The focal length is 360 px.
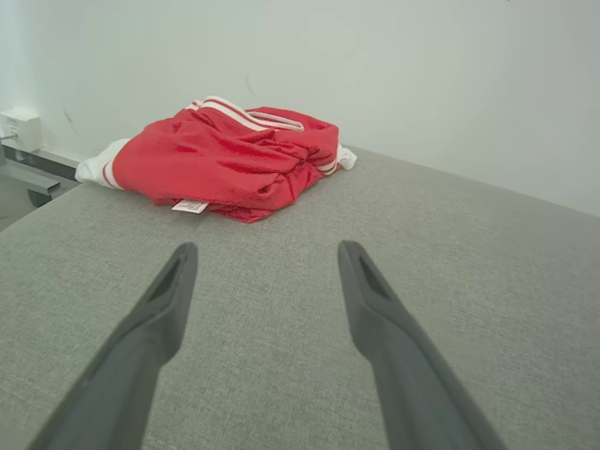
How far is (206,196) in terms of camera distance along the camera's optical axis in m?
0.279

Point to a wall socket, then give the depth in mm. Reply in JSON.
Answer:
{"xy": [22, 130], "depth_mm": 798}

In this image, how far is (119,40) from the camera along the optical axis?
711mm

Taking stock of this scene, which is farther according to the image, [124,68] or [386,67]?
[124,68]

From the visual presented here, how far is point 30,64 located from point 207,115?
74.7 centimetres

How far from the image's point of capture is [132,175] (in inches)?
11.33

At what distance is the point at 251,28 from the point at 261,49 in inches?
1.61

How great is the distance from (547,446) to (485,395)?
4.0 cm

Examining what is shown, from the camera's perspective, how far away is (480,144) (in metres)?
0.680

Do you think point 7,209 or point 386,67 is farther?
point 7,209

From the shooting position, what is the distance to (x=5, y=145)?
823 mm

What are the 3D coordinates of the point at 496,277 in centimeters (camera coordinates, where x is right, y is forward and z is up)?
(16.3, 30.3, -4.4)

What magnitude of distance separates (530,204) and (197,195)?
1.340 ft

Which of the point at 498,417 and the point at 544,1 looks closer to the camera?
the point at 498,417

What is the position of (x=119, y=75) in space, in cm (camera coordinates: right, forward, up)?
(-39.6, 74.3, 33.2)

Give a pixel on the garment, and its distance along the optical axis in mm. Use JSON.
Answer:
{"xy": [227, 159], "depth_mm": 304}

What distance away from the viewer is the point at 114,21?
2.282ft

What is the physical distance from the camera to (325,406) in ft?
0.651

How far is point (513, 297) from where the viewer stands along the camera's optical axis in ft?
0.939
